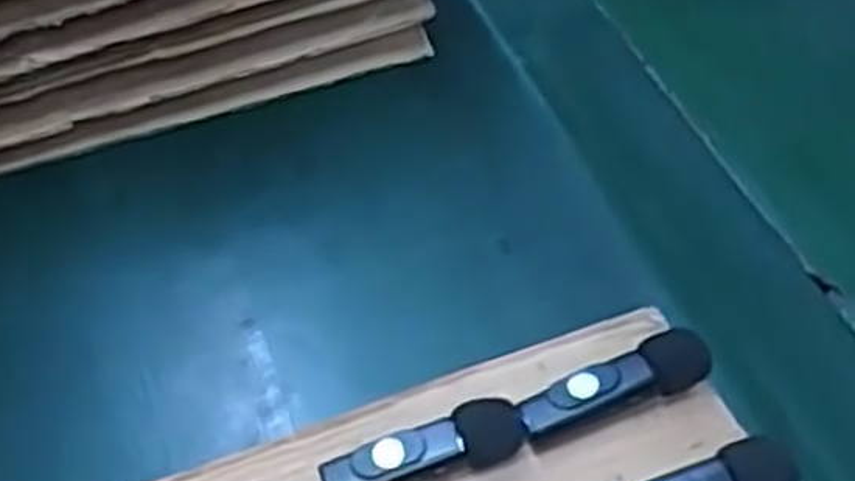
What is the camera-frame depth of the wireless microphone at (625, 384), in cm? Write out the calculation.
Opposite edges: (521, 423), (708, 348)
Actual span across the view ~ 6.4 cm
Apparent span = sqrt((708 - 521)**2 + (423 - 348)**2) = 201 px
Focal length ~ 1050 px
Depth = focal length * actual span / apparent span = 1050 * 6.4 / 201 = 33.4 cm
